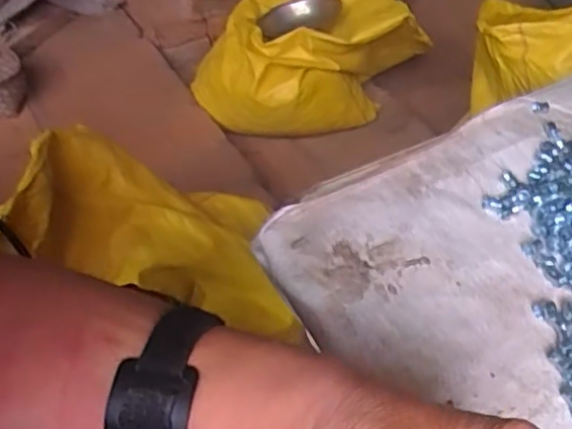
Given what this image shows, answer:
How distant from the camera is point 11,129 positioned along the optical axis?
4.308 feet

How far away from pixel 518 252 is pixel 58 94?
1.149 metres

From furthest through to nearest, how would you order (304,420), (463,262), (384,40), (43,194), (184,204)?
(384,40) > (184,204) > (43,194) > (463,262) > (304,420)

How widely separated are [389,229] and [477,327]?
0.099 m

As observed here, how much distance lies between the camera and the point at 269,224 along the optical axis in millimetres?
474

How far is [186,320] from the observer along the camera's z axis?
316mm

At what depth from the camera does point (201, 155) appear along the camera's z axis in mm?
1236

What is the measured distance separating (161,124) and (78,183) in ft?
2.368

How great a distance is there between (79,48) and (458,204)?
1.188 metres

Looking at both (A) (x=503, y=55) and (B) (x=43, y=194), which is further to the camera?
(A) (x=503, y=55)

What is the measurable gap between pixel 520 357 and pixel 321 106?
2.995 ft

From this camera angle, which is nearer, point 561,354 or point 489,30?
point 561,354

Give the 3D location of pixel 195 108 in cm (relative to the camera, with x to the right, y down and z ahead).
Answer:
(-18.1, -21.8, 135.0)

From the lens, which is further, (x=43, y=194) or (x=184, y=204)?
(x=184, y=204)

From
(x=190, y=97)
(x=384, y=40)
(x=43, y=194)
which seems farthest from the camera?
(x=190, y=97)

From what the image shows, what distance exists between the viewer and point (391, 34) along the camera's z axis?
1202 mm

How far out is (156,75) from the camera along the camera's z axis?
4.646 feet

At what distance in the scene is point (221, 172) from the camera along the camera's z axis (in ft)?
4.006

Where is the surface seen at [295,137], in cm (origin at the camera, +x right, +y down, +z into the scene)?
(2.2, -15.8, 130.7)

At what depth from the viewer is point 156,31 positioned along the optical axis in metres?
1.460

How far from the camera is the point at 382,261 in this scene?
0.449 meters

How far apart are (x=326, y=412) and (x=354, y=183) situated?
0.845 feet

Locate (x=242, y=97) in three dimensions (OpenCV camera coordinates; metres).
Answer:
(-0.077, -0.218, 1.207)
